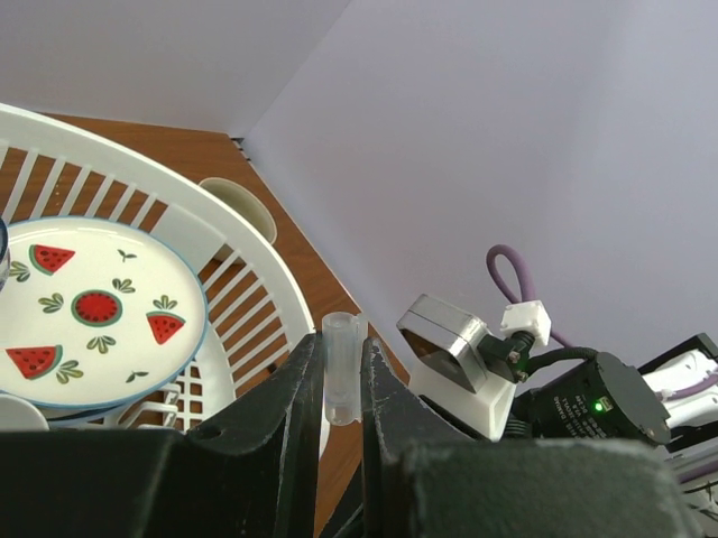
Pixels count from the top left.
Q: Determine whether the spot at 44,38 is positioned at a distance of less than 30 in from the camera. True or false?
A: true
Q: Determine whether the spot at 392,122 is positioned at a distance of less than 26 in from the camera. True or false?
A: false
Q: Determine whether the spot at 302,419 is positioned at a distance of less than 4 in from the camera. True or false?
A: true
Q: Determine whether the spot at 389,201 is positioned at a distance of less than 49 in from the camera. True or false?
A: true
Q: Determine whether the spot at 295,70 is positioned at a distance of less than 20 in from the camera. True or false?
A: false
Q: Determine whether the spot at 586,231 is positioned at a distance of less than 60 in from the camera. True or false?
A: true
